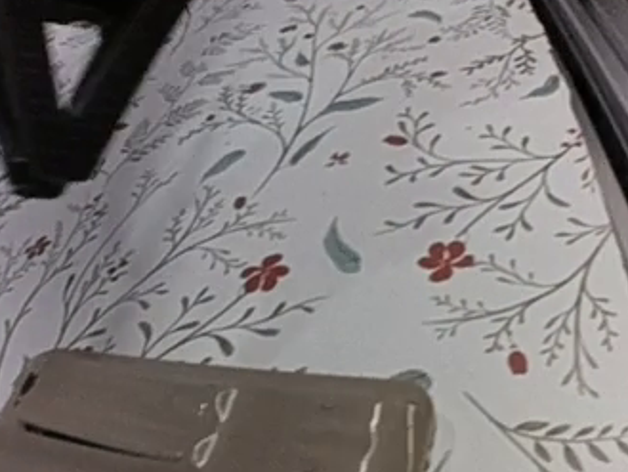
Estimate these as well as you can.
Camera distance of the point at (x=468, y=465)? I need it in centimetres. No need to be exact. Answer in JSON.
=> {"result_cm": 15}
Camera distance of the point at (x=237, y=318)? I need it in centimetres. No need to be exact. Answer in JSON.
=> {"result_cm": 21}
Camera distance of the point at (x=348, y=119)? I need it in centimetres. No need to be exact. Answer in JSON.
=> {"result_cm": 30}
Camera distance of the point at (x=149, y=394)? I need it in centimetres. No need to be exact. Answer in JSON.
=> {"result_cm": 16}
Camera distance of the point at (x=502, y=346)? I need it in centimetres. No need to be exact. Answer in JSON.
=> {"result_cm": 18}
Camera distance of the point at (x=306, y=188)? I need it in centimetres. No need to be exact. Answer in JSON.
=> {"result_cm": 26}
